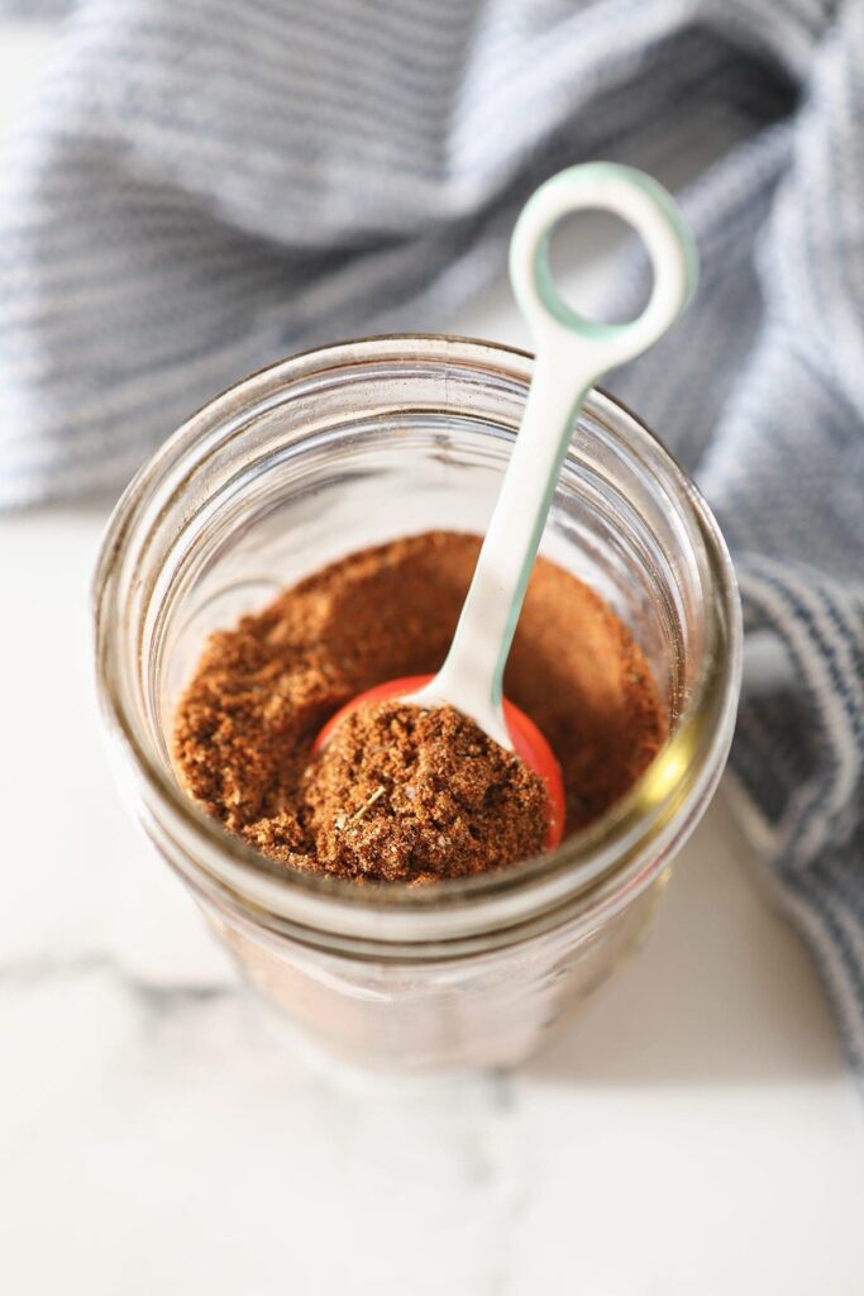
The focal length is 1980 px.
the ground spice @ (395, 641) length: 0.071 m
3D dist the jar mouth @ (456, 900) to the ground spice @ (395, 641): 0.080 m
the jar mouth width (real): 0.081 m
